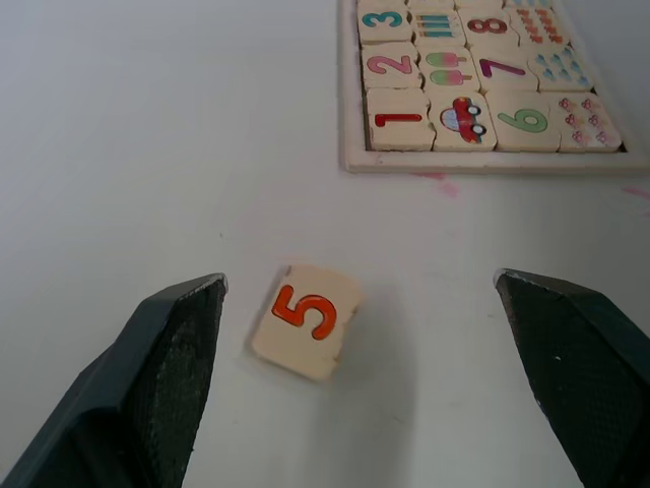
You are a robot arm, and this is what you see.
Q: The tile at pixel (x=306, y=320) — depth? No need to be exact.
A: Somewhere near 0.13 metres.
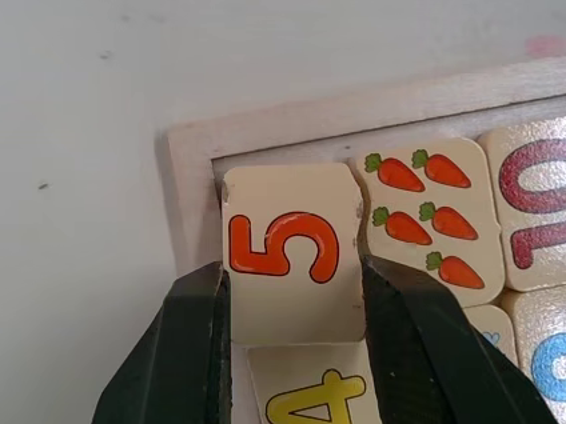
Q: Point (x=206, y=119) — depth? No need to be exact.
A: Somewhere near 0.11 metres.
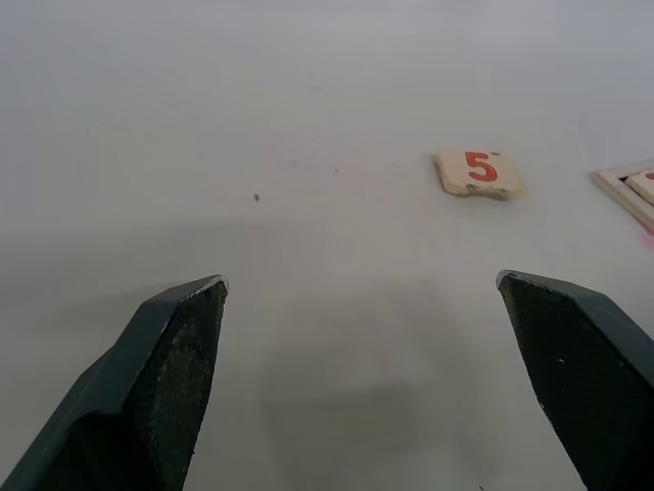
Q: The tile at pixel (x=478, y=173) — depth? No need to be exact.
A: Somewhere near 0.18 metres.
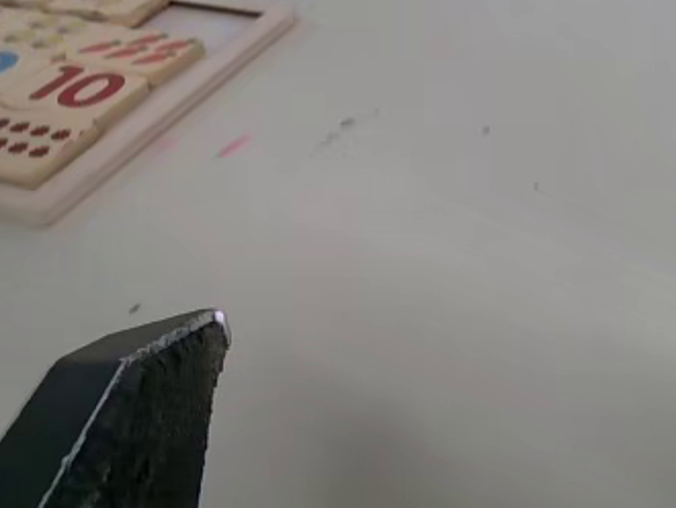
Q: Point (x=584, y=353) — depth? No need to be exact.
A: Somewhere near 0.15 metres.
